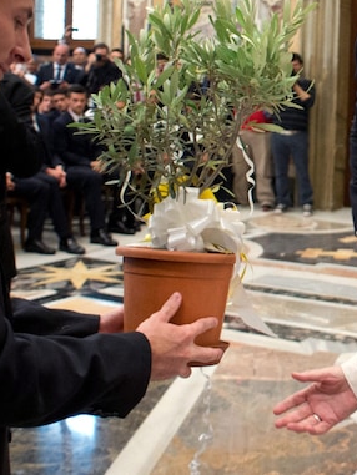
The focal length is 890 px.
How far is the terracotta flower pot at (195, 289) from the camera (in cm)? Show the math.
Opposite edges: (123, 294), (229, 294)
Real span ≈ 19.3 cm
Apparent span = 229 - 123 = 106 px
Distance from the camera = focal length · real span / apparent span = 890 · 19.3 / 106 = 162.0 cm
